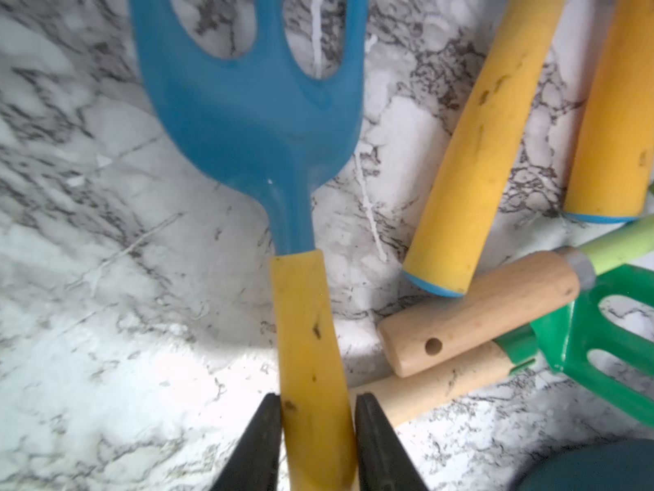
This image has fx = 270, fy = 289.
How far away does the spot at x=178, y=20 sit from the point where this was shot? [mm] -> 80
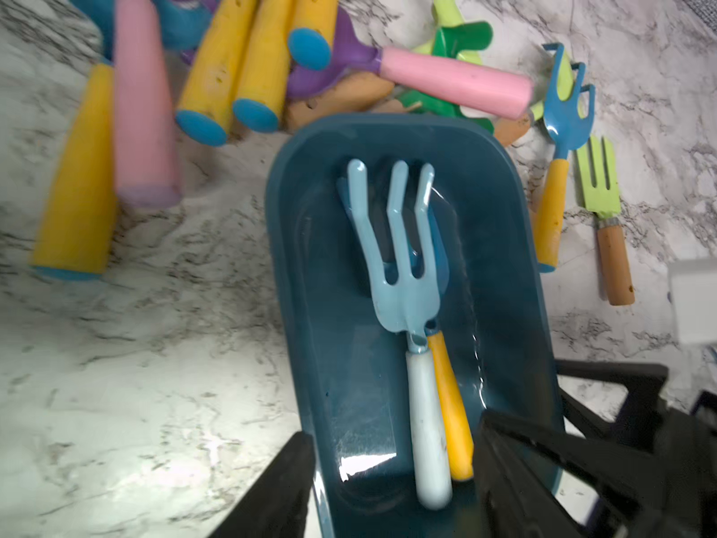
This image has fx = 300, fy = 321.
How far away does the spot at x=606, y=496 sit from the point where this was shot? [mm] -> 115
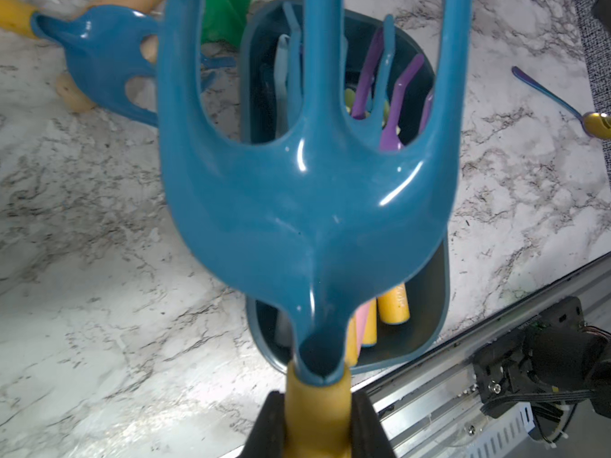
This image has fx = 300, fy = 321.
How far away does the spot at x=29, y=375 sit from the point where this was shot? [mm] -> 192
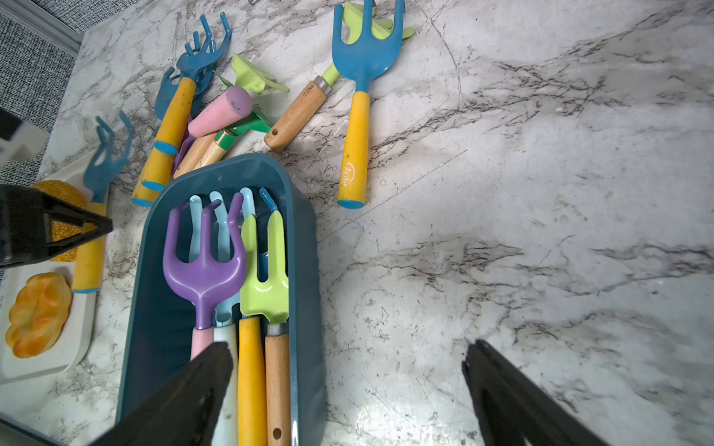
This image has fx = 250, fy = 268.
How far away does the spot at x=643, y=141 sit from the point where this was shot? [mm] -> 175
